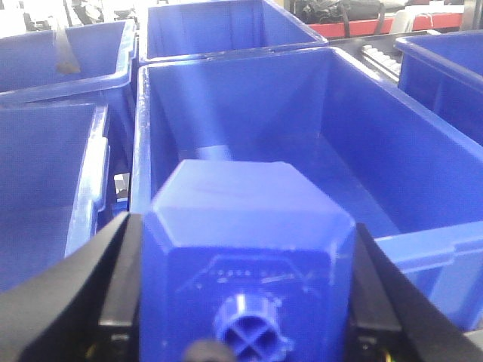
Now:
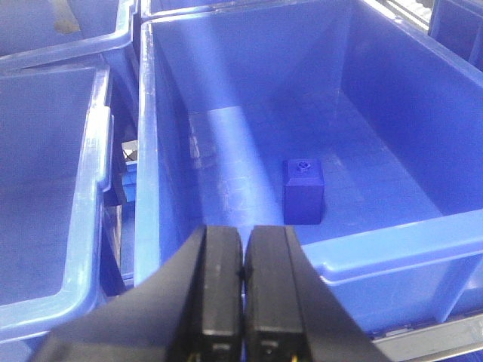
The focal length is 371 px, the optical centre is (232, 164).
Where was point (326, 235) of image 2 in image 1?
hidden
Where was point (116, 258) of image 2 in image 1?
hidden
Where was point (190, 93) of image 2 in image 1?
[181, 131]
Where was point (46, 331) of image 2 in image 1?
out of view
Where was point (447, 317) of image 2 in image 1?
hidden
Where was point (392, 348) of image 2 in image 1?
out of view
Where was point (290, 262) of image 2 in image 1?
on the gripper
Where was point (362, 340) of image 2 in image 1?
on the gripper
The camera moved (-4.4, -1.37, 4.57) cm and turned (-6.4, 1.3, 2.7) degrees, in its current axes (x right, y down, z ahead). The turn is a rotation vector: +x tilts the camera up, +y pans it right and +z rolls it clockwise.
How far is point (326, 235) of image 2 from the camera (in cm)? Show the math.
In image 1: hidden, so can't triangulate
Depth ≈ 44.7 cm
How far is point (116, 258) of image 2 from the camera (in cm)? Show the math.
In image 1: hidden, so can't triangulate
Depth ≈ 39.6 cm
